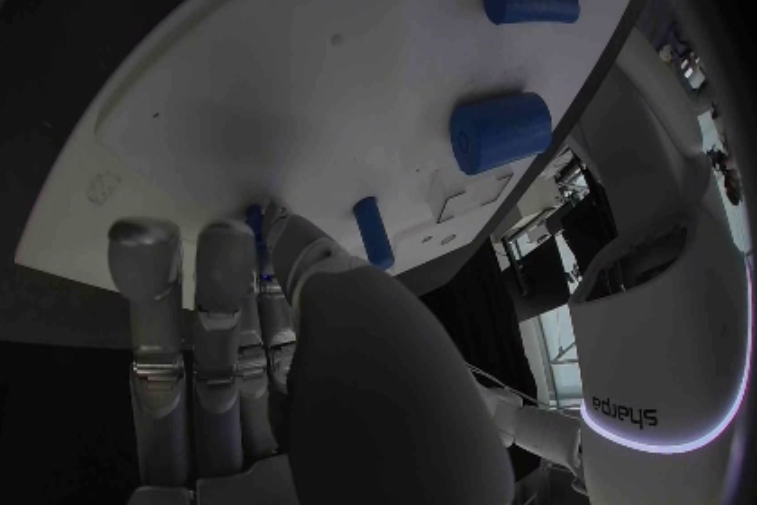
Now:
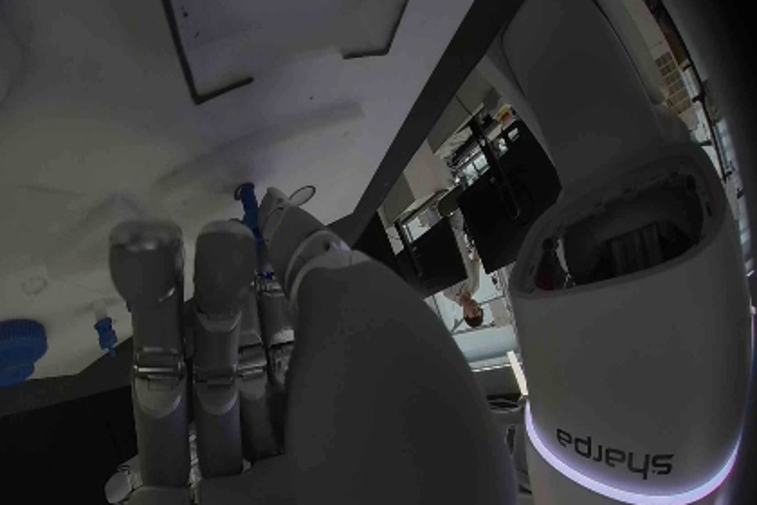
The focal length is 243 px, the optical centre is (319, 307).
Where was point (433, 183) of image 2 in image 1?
[540, 201]
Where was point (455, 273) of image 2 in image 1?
[559, 292]
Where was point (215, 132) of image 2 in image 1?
[425, 218]
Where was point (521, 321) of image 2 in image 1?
[573, 324]
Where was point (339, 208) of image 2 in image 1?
[464, 241]
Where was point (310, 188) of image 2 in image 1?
[453, 235]
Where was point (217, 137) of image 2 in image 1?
[425, 219]
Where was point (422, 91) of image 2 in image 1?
[515, 183]
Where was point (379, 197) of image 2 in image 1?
[489, 232]
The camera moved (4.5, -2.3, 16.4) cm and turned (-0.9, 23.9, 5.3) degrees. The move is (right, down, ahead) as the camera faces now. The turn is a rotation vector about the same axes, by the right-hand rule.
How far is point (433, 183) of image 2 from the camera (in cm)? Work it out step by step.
Match in image 1: (540, 201)
Lens distortion: too large to triangulate
Estimated depth ≈ 134.8 cm
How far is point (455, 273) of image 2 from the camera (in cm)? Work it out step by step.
Match in image 1: (559, 292)
Lens distortion: too large to triangulate
Estimated depth ≈ 134.6 cm
